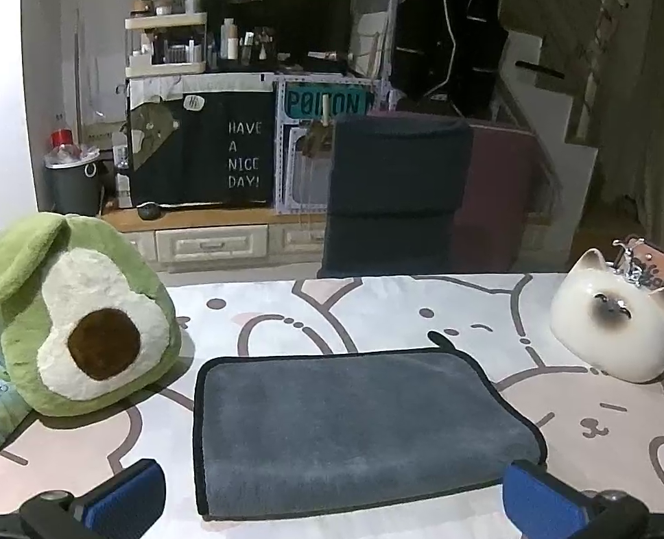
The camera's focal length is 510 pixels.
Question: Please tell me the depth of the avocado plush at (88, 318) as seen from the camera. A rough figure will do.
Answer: Estimated at 42 cm.

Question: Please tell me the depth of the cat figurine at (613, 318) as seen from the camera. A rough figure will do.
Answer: Estimated at 53 cm.

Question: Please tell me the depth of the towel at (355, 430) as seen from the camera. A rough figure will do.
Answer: Estimated at 43 cm.

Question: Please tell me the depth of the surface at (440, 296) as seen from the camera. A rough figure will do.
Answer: Estimated at 68 cm.

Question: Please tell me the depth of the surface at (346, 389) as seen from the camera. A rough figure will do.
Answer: Estimated at 48 cm.

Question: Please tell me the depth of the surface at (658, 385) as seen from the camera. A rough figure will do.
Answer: Estimated at 54 cm.

